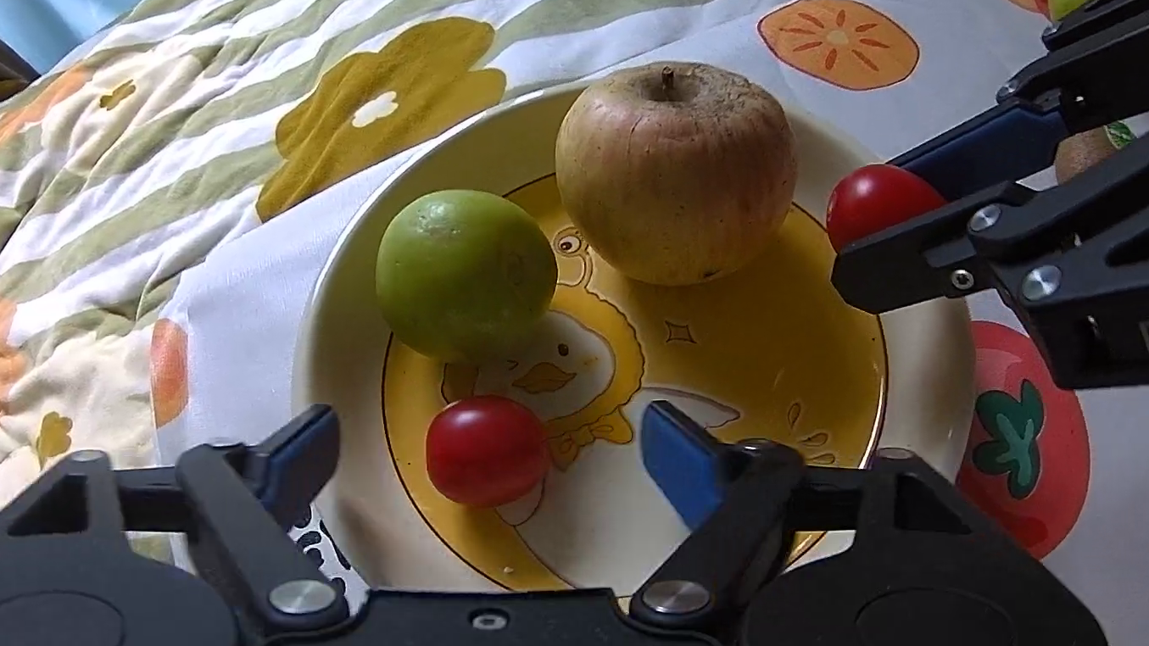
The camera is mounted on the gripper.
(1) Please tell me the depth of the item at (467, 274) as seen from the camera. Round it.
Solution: Approximately 0.17 meters.
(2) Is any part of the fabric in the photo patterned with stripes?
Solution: Yes, it is.
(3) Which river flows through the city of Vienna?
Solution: The Danube
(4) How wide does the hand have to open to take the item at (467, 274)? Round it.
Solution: Approximately 0.05 meters.
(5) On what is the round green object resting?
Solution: On a plate
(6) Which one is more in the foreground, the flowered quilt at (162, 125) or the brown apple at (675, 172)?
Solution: The brown apple.
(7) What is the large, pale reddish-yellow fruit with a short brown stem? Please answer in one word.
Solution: Apple
